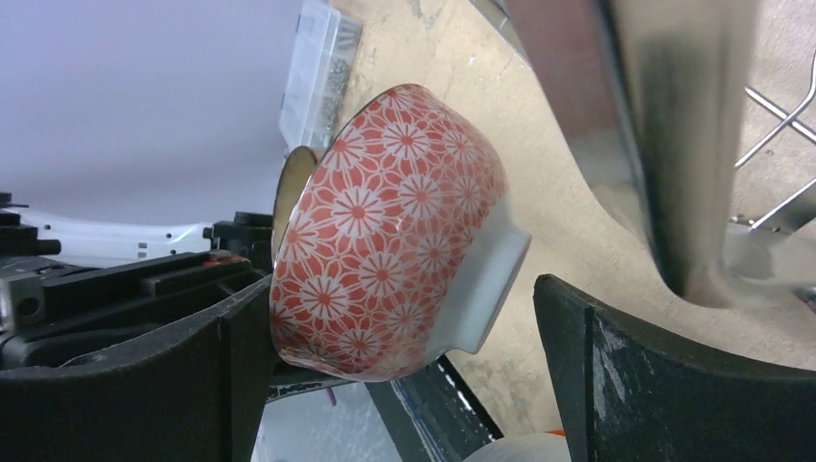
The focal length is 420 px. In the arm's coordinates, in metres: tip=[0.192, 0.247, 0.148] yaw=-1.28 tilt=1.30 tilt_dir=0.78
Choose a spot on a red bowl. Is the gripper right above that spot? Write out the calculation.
Red bowl: at (375, 211)
Where the gripper would land: (635, 282)
Gap right in the picture ≈ 0.030 m (measured in the arm's xy plane; from this camera angle, the point appears left of the landing spot)
Gap up in the picture ≈ 0.018 m
Picture right, in the arm's axes = (cos(yaw), sin(yaw)) = (cos(-1.28), sin(-1.28)) = (0.287, -0.958)
Picture up, in the arm's axes = (-sin(yaw), cos(yaw)) = (0.958, 0.287)
Move = gap right × picture right + gap up × picture up = 0.030 × (0.287, -0.958) + 0.018 × (0.958, 0.287) = (0.026, -0.024) m
New position = tip + move = (0.192, 0.247) + (0.026, -0.024) = (0.218, 0.223) m
Distance to move = √(0.026² + (-0.024)²) = 0.035 m
Lined up (within 0.02 m)? 0.035 ≥ 0.02, so no
